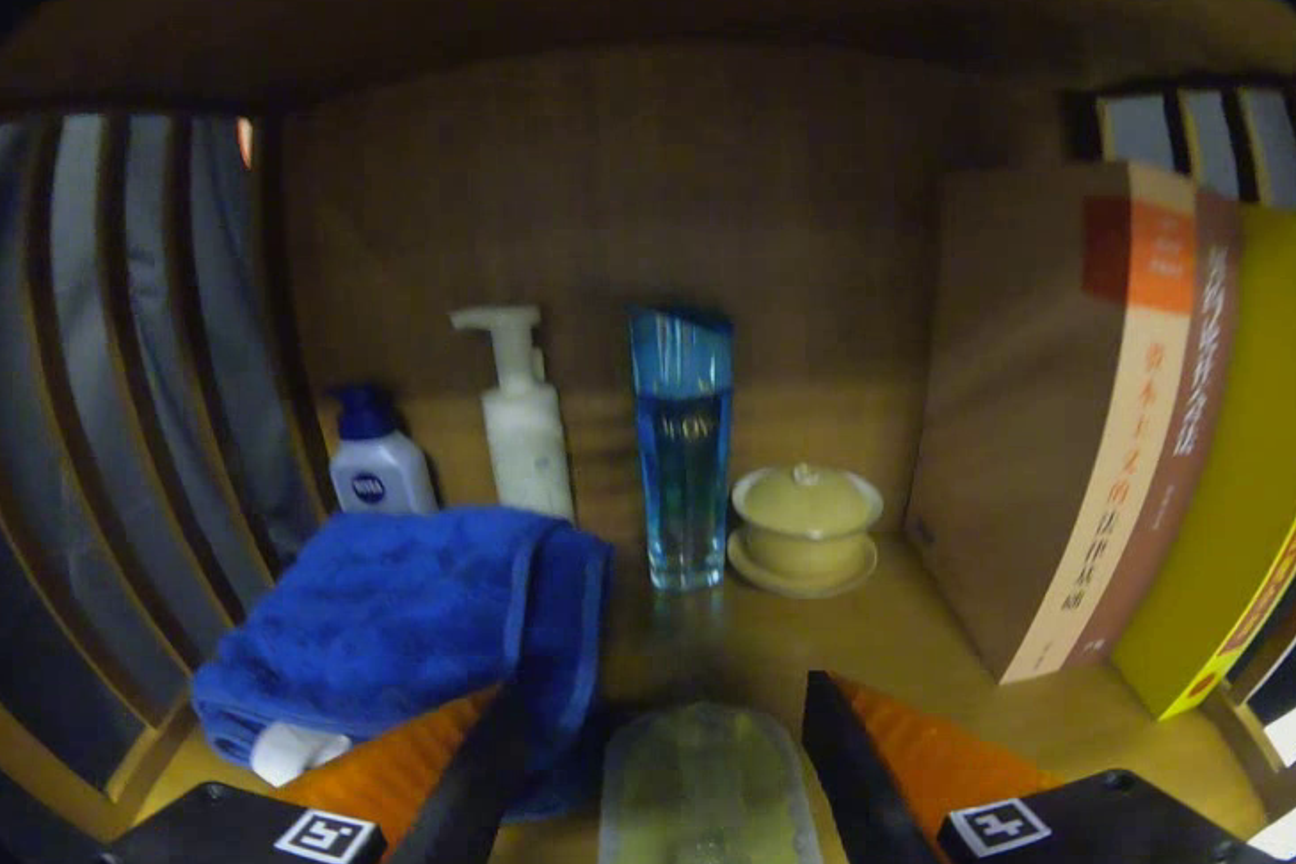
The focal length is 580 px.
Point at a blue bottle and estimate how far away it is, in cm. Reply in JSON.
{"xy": [681, 447], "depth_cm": 31.0}
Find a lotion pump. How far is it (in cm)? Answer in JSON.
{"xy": [520, 416], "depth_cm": 33.5}
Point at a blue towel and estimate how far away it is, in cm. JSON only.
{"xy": [408, 621], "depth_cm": 22.0}
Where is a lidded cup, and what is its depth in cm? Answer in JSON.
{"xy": [808, 523], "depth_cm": 30.7}
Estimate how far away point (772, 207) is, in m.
0.312
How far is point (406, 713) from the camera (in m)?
0.193
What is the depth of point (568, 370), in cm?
36.2
